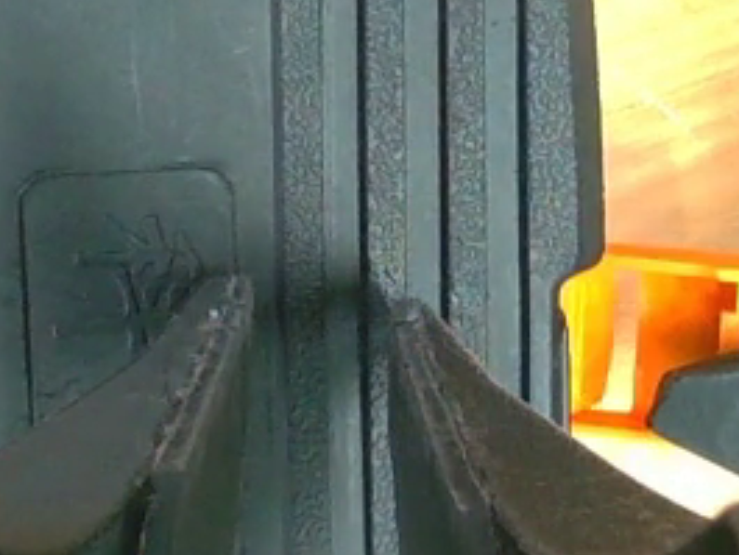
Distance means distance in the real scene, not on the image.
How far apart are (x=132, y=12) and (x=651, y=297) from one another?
110 mm

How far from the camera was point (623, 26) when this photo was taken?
0.765 ft

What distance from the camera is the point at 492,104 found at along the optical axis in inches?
6.02

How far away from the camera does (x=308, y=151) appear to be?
14.6cm

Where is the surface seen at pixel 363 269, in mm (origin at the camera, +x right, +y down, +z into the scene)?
(-1, -1, 152)

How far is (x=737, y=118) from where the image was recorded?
0.806ft

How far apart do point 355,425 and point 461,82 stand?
0.165 ft

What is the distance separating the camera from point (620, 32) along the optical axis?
23.3cm

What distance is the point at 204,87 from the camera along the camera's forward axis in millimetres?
140

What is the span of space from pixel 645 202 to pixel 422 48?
0.11 metres

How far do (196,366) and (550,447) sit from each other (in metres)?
0.04

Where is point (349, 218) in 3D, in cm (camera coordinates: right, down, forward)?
(-0.3, -0.8, 15.0)

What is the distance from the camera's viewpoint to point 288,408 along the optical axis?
0.15 metres

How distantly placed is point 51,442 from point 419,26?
8.1cm

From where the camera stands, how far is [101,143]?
13.8 cm

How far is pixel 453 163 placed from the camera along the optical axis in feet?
0.50

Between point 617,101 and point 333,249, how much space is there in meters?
0.11

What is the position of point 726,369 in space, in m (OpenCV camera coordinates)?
(0.061, 0.015, 0.191)
